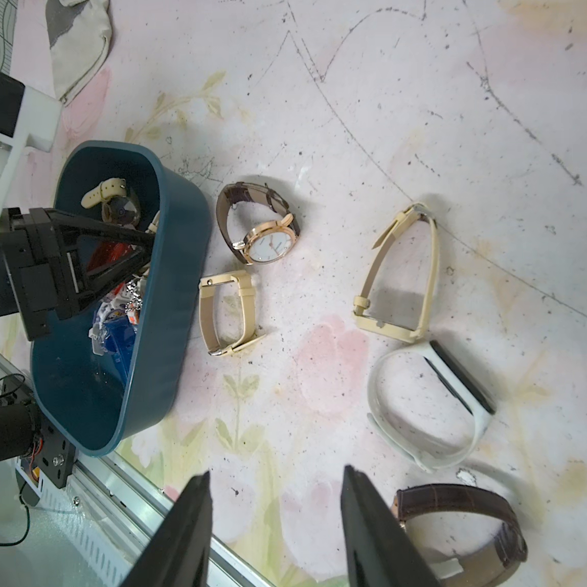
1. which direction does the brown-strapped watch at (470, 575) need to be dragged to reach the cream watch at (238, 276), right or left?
left
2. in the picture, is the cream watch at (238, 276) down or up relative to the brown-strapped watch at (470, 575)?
up
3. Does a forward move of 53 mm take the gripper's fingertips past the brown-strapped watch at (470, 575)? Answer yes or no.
yes
